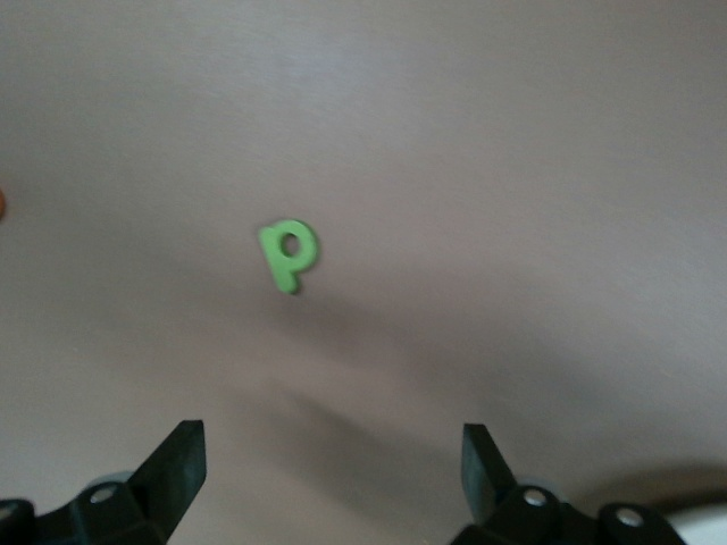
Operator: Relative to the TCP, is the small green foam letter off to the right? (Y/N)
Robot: N
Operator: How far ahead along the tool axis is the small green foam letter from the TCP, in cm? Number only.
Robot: 5.2
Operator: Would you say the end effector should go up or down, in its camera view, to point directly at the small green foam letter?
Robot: up
